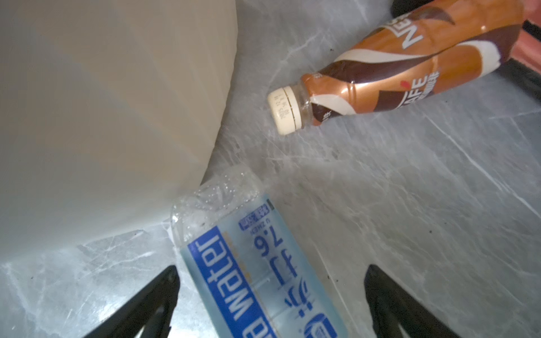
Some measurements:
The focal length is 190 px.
**Question:** How far is the brown bottle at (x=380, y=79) from my fingertips, in cm?
**Answer:** My estimate: 13.1 cm.

